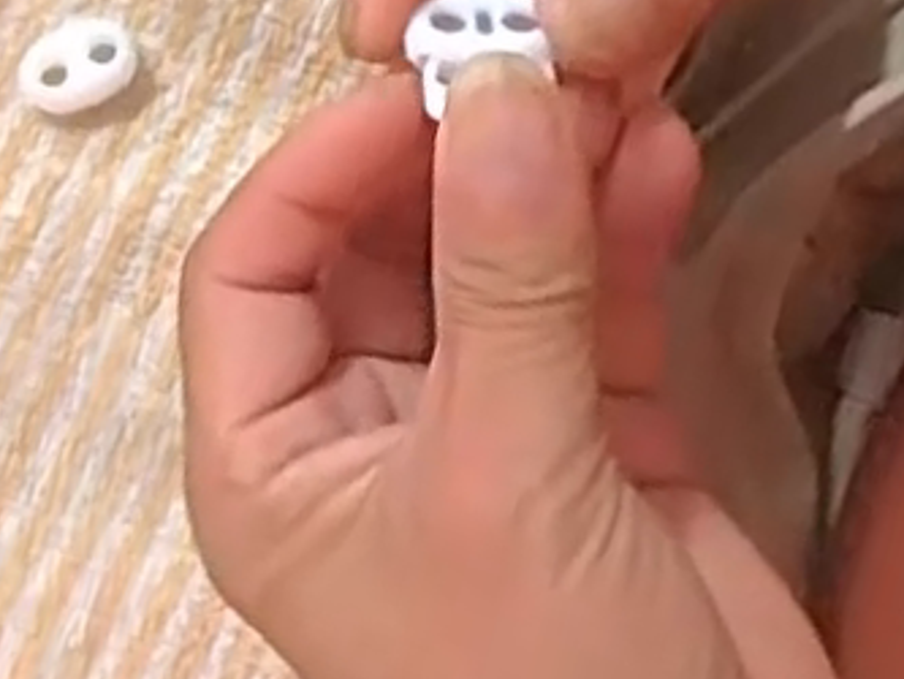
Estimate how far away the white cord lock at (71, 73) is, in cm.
30.3
